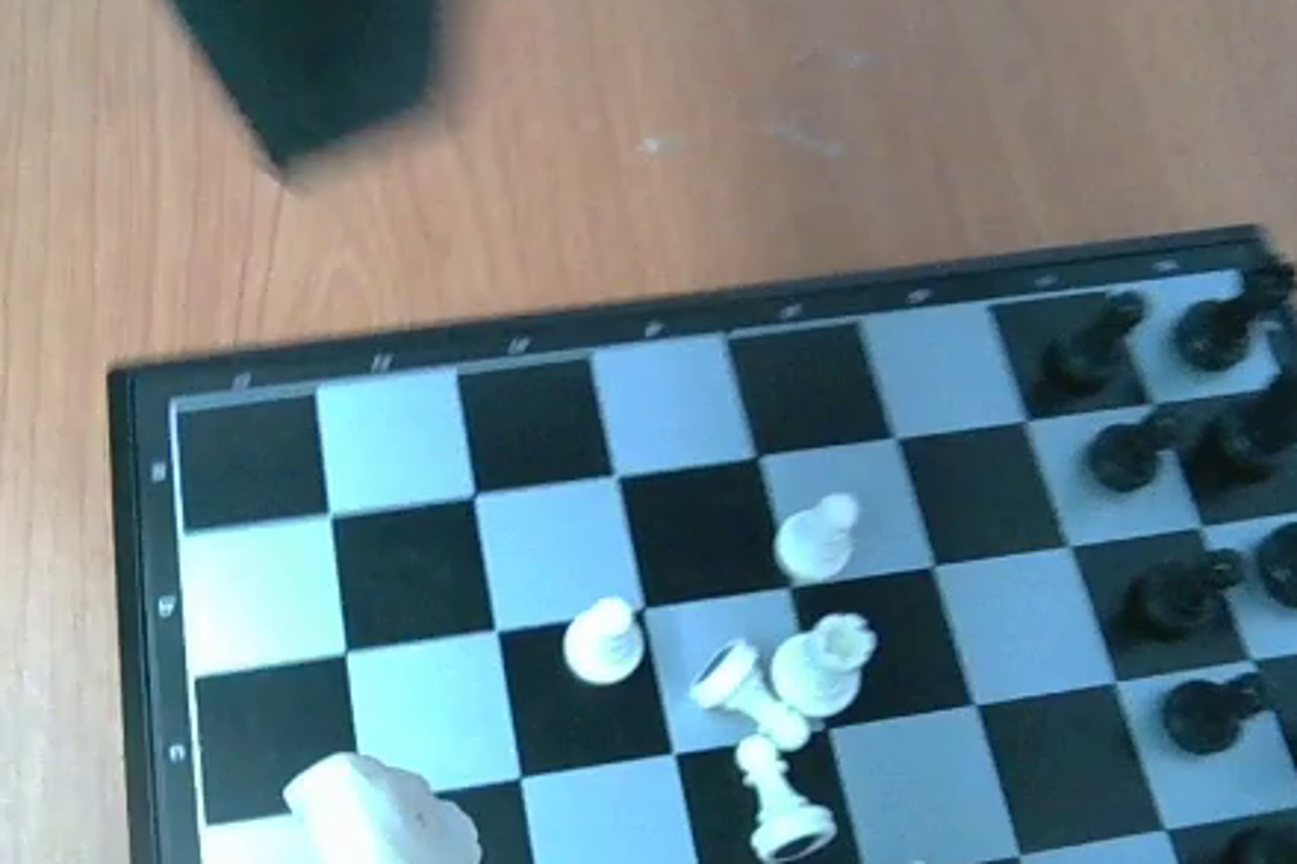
true width of the black square at pixel (983, 493): 2.9 centimeters
